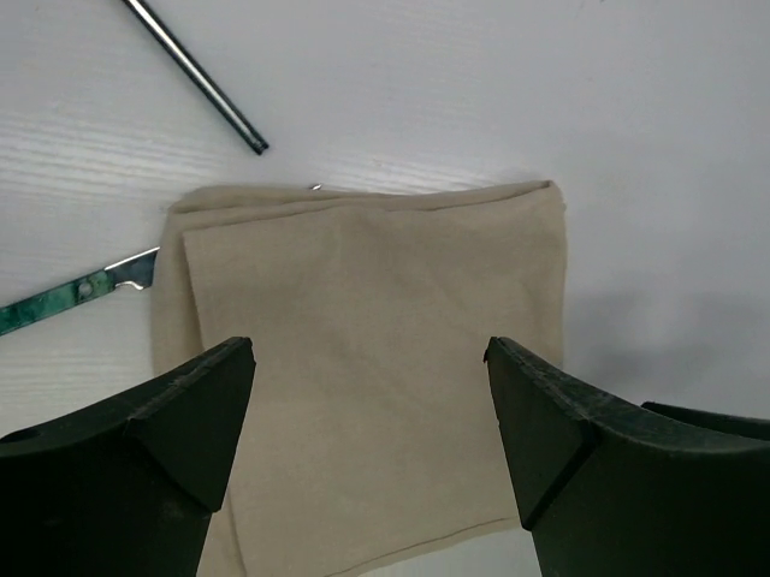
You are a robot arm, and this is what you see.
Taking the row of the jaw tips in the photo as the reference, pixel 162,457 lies below it.
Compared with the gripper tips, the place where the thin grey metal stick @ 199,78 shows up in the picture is higher.
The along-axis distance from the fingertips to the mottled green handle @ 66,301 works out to 6.4 cm.
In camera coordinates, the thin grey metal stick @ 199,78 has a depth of 23.3 cm.
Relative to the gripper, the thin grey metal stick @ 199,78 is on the left.
